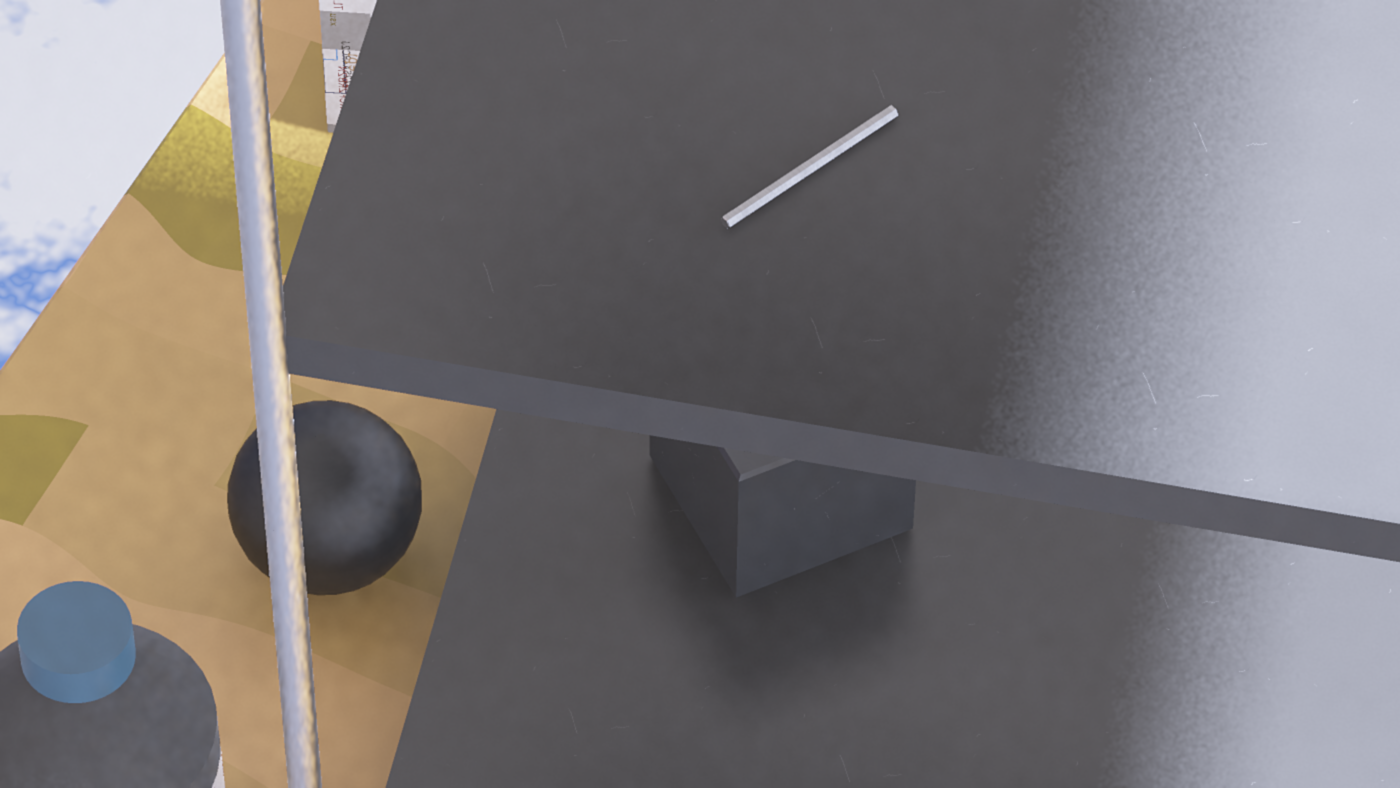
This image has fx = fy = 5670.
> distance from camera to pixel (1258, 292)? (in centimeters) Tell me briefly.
Looks like 134 centimeters.
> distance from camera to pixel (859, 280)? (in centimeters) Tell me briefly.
Looks like 134 centimeters.
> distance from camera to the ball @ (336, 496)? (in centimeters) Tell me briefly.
Looks like 162 centimeters.
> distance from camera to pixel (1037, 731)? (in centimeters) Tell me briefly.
Looks like 162 centimeters.
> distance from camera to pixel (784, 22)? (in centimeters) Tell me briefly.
Looks like 139 centimeters.
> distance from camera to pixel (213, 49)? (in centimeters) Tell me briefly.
Looks like 280 centimeters.
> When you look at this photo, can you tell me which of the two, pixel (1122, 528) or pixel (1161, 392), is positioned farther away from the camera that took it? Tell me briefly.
The farther one is pixel (1122, 528).
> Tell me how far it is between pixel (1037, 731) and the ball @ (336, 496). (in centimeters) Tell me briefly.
About 21 centimeters apart.
